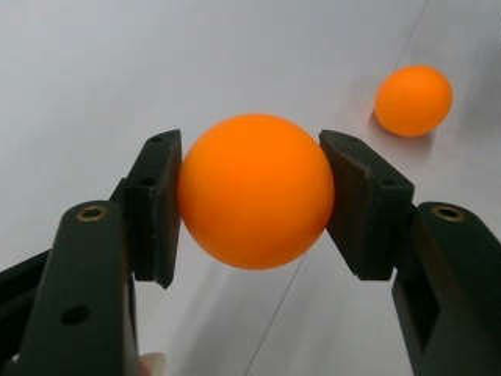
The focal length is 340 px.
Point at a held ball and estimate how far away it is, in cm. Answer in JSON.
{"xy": [255, 202], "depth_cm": 7.7}
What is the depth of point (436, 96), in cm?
18.2
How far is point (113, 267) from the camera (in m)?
0.060
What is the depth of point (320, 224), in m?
0.085
